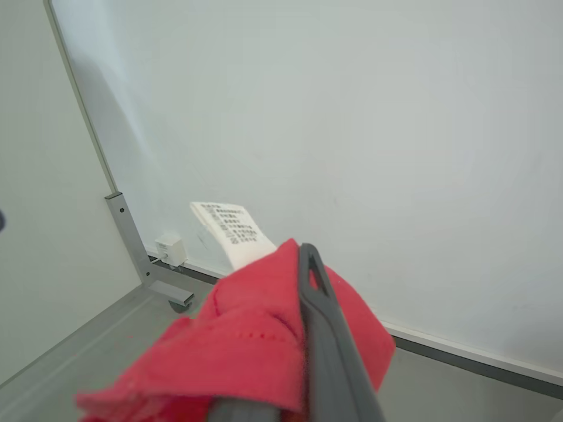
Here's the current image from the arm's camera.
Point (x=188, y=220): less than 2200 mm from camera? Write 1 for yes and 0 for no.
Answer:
1
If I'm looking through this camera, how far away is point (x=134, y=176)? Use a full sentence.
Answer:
Point (x=134, y=176) has a depth from the camera of 973 mm.
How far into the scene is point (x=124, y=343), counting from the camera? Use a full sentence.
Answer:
From the viewpoint of this photo, point (x=124, y=343) is 814 mm away.
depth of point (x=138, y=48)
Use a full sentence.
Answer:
Measured from the camera, point (x=138, y=48) is 728 mm away.
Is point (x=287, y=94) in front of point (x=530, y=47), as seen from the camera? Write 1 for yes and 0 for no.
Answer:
0
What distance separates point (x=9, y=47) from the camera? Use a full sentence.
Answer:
Along the camera's viewing axis, point (x=9, y=47) is 590 mm out.
